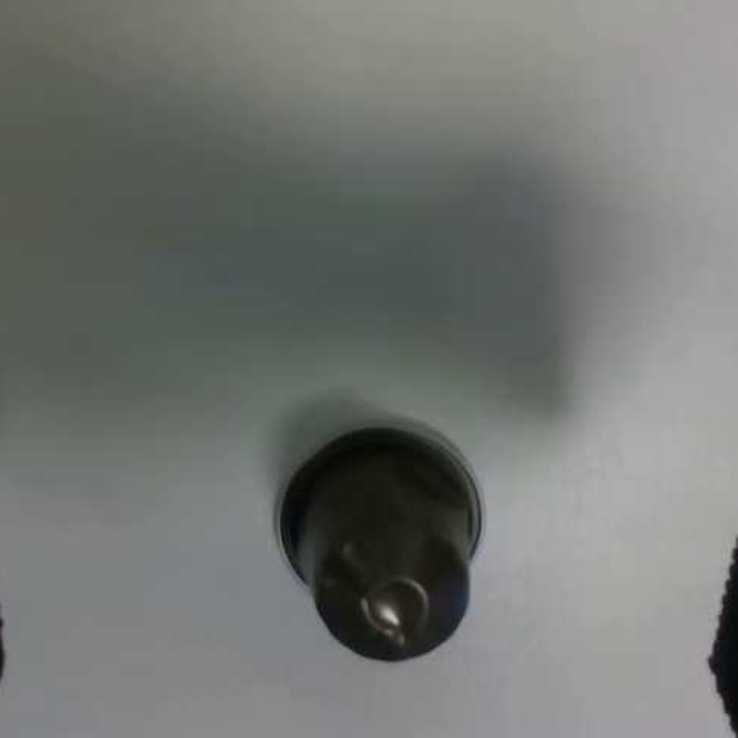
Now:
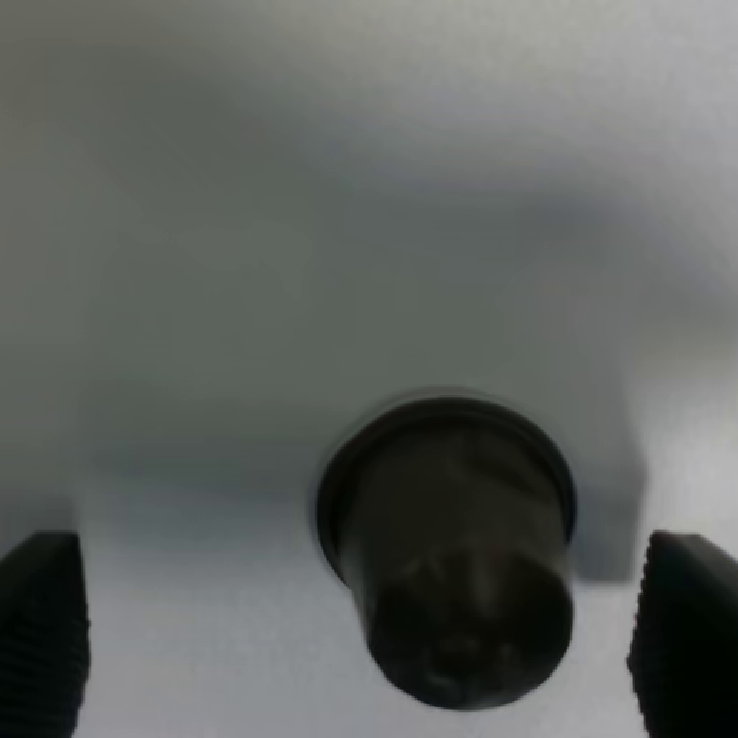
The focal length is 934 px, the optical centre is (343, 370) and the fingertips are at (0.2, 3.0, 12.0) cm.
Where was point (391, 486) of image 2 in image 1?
[336, 493]
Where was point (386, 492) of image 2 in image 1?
[333, 498]
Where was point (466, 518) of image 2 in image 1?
[392, 514]
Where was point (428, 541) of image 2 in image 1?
[362, 527]
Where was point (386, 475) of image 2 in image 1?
[333, 486]
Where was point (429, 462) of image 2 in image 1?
[366, 474]
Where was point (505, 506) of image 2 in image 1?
[422, 507]
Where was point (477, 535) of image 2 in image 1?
[400, 523]
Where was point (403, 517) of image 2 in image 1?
[345, 514]
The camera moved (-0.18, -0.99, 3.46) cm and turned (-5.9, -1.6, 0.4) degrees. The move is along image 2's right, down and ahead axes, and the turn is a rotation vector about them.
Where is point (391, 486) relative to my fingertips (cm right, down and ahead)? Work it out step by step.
In image 1: (336, 493)
Lens distortion: small
With the camera's turn undone = (336, 493) rotated by (5.9, 1.6, -0.4) degrees = (363, 396)
Shift in y = 396 - 486 = -90 px
Pixels from centre = 396 - 370 = 26 px
Depth = (focal length × move down - pixels from centre × move ahead) / shift = (934 × (-0.99) - 26 × 3.46) / (-90) = (-924.66 - 89.96) / (-90) = -1014.62 / (-90) = 11.3 cm
Right of the camera = (x - centre x) × depth / focal length = (391 - 343) × 11.3 / 934 = 0.6 cm
Down from the camera = (y - centre y) × depth / focal length = (486 - 370) × 11.3 / 934 = 1.4 cm
Offset = (right, down, depth) - fingertips = (0.6, 1.4, 11.3) - (0.2, 3.0, 12.0) = (0.4, -1.6, -0.7) cm
Between the fingers? maybe
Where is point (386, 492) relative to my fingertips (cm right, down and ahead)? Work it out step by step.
In image 1: (333, 498)
Lens distortion: small
With the camera's turn undone = (333, 498) rotated by (5.9, 1.6, -0.4) degrees = (360, 401)
Shift in y = 401 - 492 = -91 px
Pixels from centre = 401 - 370 = 31 px
Depth = (focal length × move down - pixels from centre × move ahead) / shift = (934 × (-0.99) - 31 × 3.46) / (-91) = (-924.66 - 107.26) / (-91) = -1031.92 / (-91) = 11.3 cm
Right of the camera = (x - centre x) × depth / focal length = (386 - 343) × 11.3 / 934 = 0.5 cm
Down from the camera = (y - centre y) × depth / focal length = (492 - 370) × 11.3 / 934 = 1.5 cm
Offset = (right, down, depth) - fingertips = (0.5, 1.5, 11.3) - (0.2, 3.0, 12.0) = (0.3, -1.5, -0.7) cm
Between the fingers? maybe
